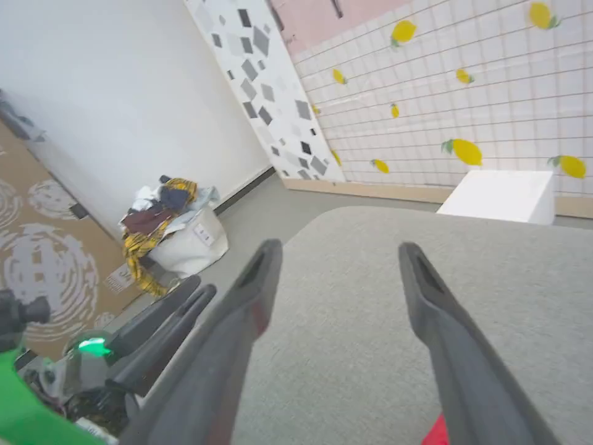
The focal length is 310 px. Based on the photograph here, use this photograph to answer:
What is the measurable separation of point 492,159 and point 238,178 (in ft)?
5.279

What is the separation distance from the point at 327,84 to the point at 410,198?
0.522 meters

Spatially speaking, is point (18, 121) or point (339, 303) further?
point (18, 121)

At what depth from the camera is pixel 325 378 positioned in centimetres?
29.6

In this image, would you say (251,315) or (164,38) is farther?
(164,38)

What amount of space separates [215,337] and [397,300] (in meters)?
0.294

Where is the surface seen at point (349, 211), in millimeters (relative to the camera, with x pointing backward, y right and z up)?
(-564, 101, 20)

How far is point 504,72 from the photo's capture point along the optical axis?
64.7 cm

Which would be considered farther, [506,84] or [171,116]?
[171,116]

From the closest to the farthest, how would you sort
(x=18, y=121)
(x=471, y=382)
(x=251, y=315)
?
1. (x=471, y=382)
2. (x=251, y=315)
3. (x=18, y=121)

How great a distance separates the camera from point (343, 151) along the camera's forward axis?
1.245m

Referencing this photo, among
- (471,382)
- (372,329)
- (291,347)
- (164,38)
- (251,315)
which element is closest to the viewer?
(471,382)

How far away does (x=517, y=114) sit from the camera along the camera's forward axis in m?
0.678

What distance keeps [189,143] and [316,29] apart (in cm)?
116.2

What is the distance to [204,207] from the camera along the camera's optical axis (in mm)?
1536

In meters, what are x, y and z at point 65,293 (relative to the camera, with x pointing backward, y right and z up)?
(-1.425, -1.008, -0.311)

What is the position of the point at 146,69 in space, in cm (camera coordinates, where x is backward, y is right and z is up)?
(-168.2, -78.6, 80.9)

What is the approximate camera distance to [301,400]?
292mm

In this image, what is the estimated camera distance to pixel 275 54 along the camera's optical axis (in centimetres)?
116.8

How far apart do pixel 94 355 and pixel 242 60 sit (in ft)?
4.514

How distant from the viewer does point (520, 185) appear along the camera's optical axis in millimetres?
713

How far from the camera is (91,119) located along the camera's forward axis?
159.3 cm

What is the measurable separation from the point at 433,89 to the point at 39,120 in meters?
1.693
